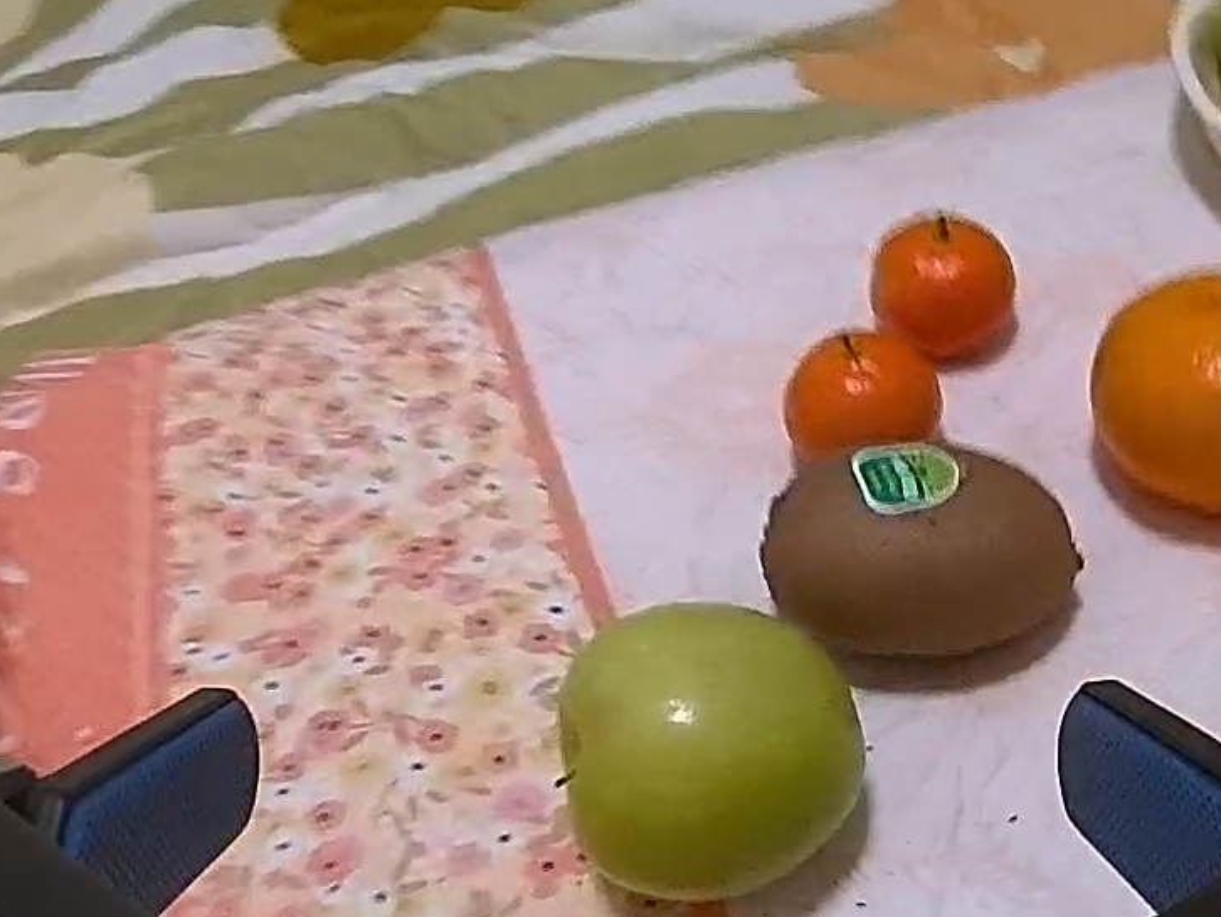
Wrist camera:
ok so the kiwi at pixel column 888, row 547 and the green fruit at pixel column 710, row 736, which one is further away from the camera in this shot the kiwi
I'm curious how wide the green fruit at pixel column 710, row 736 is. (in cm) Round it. ~5cm
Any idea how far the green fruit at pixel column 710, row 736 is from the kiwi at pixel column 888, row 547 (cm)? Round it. ~6cm
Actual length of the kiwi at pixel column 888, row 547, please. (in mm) ~66mm
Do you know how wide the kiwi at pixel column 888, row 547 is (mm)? ~43mm
